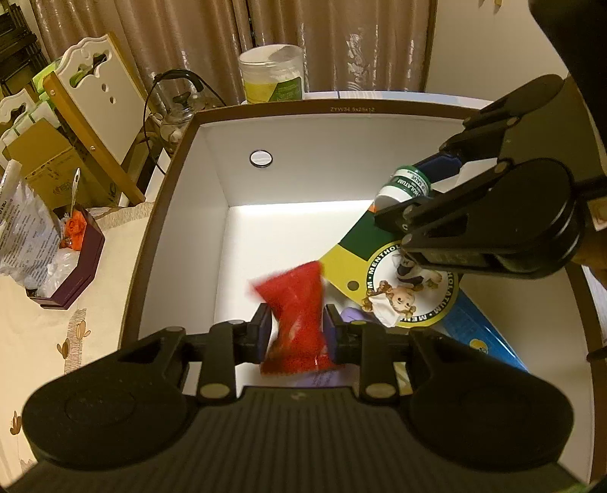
<question>Estimate how far from the lens the red packet is. It may not be in the frame, in which case answer "unknown".</question>
<answer>0.14 m</answer>
<question>I need to know which of the box at (213, 159) and pixel (495, 236) is farther from the camera. It may not be in the frame, in which case answer "unknown".</question>
<answer>The box at (213, 159)</answer>
